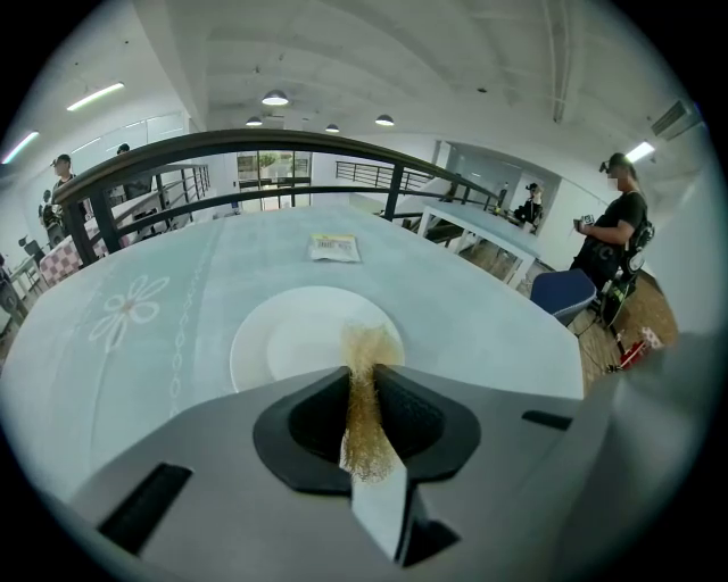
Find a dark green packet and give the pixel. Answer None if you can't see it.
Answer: None
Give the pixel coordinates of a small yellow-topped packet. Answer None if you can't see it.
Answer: (336, 246)
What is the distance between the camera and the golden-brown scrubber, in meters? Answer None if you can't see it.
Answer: 0.095 metres.
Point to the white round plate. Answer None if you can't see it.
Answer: (299, 340)
